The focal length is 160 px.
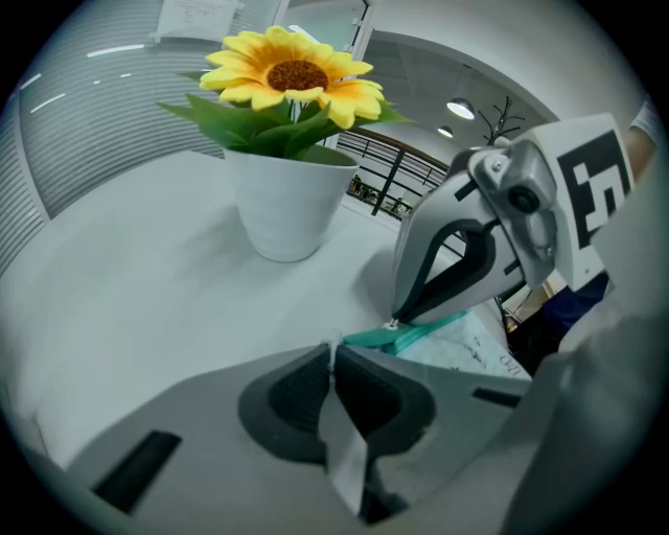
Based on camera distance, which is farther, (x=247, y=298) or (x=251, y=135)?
(x=247, y=298)

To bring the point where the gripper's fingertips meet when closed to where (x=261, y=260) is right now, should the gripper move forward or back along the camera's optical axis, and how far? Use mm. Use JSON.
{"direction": "forward", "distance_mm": 34}

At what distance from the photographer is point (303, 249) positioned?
0.14 metres

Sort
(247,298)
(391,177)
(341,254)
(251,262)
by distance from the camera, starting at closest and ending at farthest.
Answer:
1. (247,298)
2. (251,262)
3. (341,254)
4. (391,177)

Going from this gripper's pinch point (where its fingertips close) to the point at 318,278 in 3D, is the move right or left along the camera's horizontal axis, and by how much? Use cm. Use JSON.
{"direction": "left", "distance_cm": 2.2}

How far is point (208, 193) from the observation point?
0.20m

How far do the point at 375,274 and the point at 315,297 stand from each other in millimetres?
77

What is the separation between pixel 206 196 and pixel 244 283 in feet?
0.60

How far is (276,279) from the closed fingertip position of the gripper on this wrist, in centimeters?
7.7

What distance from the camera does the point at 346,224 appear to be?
22.7cm

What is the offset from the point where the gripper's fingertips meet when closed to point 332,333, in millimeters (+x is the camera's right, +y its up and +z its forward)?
(-8, 1, 8)

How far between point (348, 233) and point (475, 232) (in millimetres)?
149

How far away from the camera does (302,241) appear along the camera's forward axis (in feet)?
0.43

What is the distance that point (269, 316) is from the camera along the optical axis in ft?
0.37

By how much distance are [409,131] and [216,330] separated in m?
3.80

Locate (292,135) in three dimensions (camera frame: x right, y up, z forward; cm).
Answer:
(-2.2, 7.0, 6.8)

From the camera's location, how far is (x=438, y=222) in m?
0.09

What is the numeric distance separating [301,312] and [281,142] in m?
0.12

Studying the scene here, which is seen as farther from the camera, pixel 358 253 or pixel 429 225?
pixel 358 253

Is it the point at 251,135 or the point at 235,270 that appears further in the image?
the point at 235,270

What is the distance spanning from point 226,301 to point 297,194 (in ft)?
0.32

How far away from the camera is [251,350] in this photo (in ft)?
0.31

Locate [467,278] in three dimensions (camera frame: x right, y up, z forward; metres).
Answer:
(0.094, -0.008, 0.091)

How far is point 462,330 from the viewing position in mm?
116

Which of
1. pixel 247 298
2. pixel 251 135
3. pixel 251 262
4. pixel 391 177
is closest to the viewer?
pixel 251 135

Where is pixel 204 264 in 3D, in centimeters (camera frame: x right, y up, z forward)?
(-11.9, 0.2, 12.2)

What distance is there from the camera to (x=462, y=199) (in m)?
0.07
